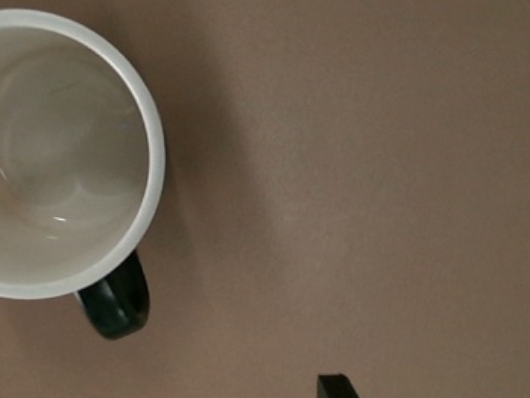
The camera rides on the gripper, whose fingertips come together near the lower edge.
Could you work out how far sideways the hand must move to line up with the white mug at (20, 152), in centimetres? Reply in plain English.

The lateral shift required before the jaws line up with the white mug at (20, 152) is 6.7cm to the left.

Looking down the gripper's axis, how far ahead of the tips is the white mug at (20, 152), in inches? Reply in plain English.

The along-axis distance from the fingertips to the white mug at (20, 152) works out to 4.8in.

